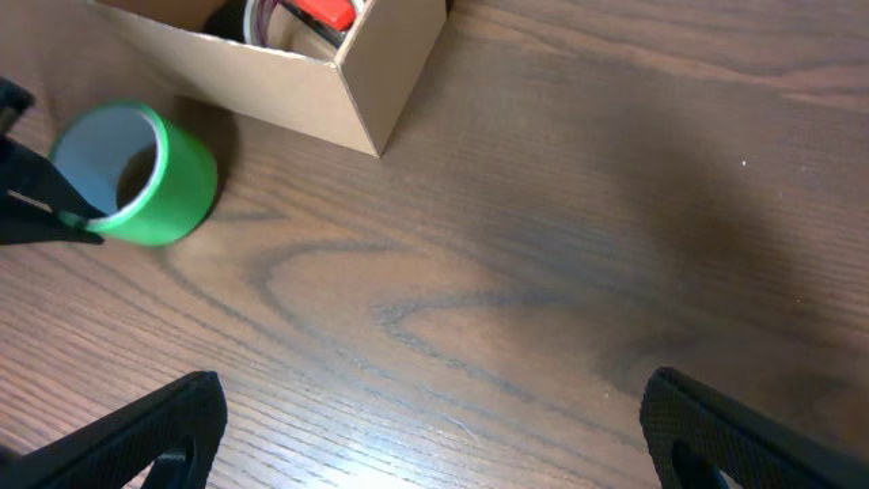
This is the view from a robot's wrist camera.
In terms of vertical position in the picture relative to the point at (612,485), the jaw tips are further up.
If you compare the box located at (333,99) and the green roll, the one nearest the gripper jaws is the box.
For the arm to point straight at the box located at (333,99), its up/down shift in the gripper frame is 0.040 m up.
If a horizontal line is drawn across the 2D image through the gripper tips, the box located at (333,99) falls above it.
